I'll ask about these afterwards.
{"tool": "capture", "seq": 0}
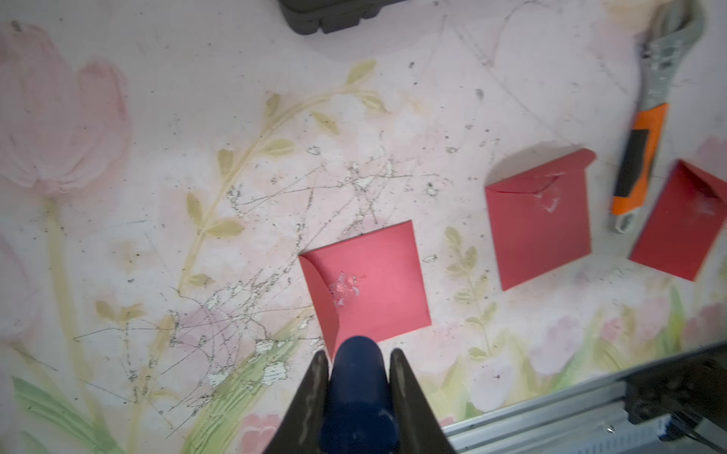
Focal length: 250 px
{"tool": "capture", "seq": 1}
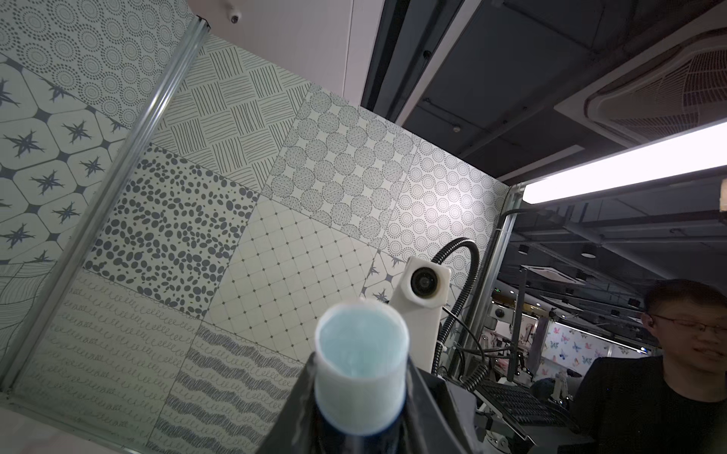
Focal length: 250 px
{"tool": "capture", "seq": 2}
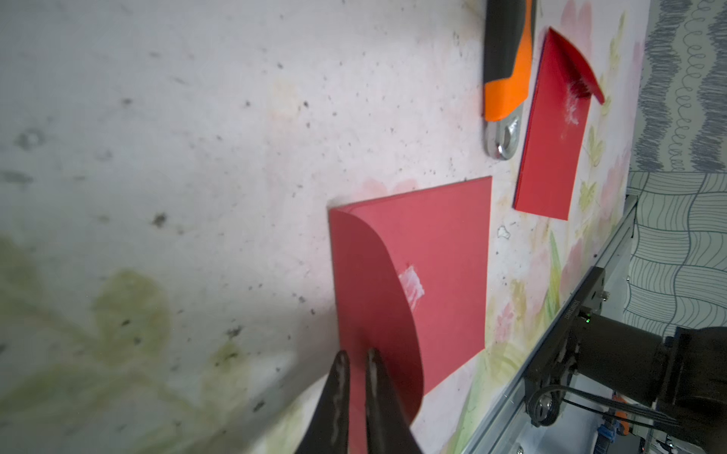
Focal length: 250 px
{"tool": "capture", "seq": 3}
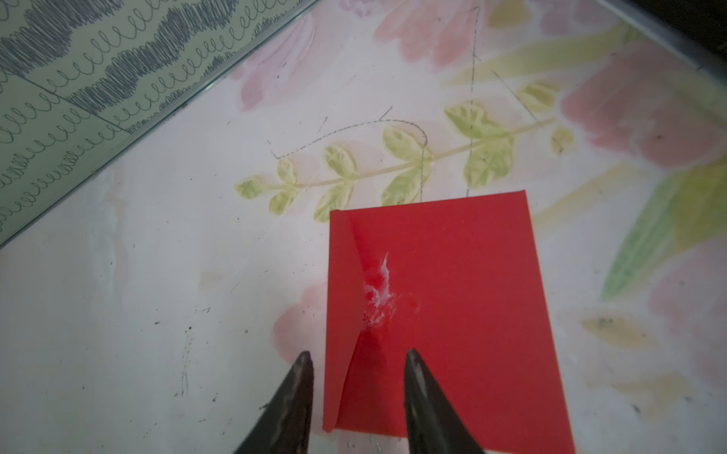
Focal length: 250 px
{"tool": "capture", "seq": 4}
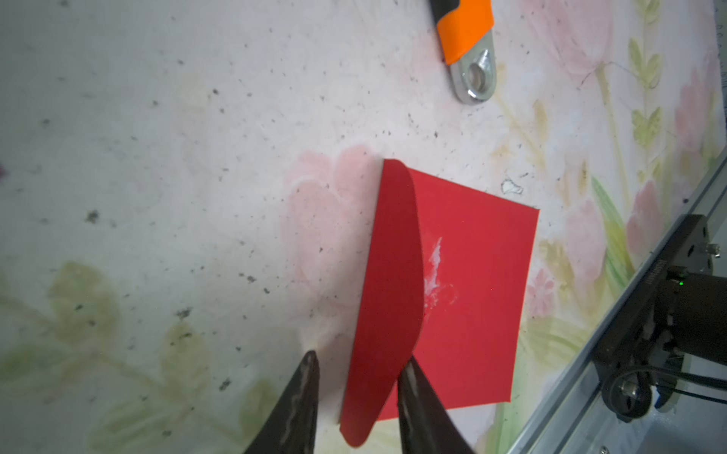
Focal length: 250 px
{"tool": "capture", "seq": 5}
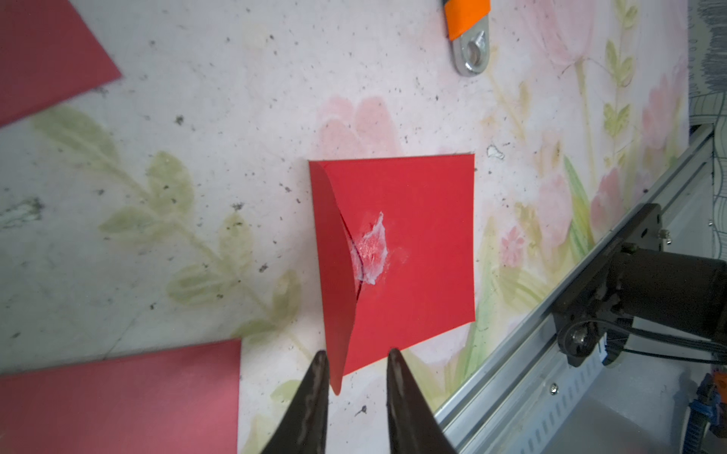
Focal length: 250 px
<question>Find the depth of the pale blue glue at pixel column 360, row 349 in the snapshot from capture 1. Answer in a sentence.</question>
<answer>It's roughly 7 cm from the lens.</answer>
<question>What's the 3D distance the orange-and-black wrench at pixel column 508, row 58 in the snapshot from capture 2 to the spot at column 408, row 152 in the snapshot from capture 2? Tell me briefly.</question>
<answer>roughly 7 cm</answer>
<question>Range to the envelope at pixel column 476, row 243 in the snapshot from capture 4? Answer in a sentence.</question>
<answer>I'd say 14 cm.</answer>
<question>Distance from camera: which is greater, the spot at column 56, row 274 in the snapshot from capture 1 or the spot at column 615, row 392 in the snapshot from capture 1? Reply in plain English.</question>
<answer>the spot at column 615, row 392 in the snapshot from capture 1</answer>
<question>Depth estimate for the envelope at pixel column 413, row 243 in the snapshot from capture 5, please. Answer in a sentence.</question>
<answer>That's 15 cm.</answer>
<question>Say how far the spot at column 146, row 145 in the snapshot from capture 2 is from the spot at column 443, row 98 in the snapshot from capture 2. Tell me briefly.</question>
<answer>11 cm or so.</answer>
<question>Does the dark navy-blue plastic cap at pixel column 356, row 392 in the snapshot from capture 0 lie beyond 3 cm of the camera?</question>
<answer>yes</answer>
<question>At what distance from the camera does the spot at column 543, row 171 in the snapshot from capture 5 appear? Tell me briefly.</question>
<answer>Maybe 20 cm.</answer>
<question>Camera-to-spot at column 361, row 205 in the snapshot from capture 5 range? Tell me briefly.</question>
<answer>14 cm or so.</answer>
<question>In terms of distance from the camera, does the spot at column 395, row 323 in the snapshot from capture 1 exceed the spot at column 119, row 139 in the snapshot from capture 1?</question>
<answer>no</answer>
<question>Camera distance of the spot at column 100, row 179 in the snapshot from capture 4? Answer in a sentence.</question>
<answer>The camera is 7 cm from the spot at column 100, row 179 in the snapshot from capture 4.</answer>
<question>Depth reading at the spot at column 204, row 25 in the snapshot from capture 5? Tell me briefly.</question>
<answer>About 10 cm from the camera.</answer>
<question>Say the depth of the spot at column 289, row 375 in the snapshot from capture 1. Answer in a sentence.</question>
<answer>That's 67 cm.</answer>
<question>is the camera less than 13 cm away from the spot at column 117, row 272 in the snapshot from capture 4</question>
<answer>yes</answer>
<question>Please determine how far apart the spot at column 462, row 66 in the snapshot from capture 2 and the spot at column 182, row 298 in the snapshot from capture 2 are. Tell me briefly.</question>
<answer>~14 cm</answer>
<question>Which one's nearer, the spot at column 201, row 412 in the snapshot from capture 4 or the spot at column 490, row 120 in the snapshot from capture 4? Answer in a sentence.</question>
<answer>It looks like the spot at column 201, row 412 in the snapshot from capture 4 is nearer.</answer>
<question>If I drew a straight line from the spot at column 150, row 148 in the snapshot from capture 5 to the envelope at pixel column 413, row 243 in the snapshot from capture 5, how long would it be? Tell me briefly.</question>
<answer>~13 cm</answer>
